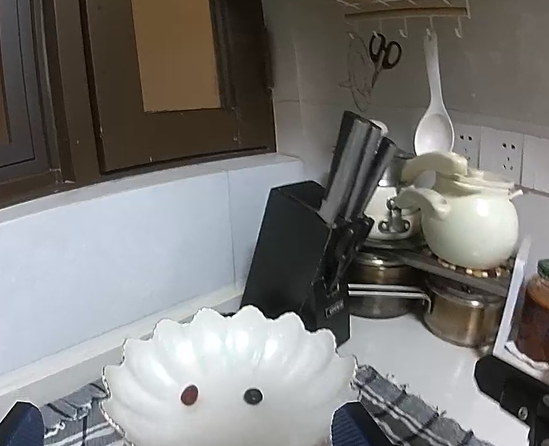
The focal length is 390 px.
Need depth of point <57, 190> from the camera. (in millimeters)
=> 458 millimeters
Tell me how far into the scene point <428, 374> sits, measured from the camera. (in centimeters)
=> 48.5 centimeters
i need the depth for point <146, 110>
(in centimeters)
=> 55.2 centimeters
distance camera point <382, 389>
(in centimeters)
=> 45.3 centimeters
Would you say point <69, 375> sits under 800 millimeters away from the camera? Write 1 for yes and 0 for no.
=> 1
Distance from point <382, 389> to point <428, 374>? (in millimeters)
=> 84 millimeters
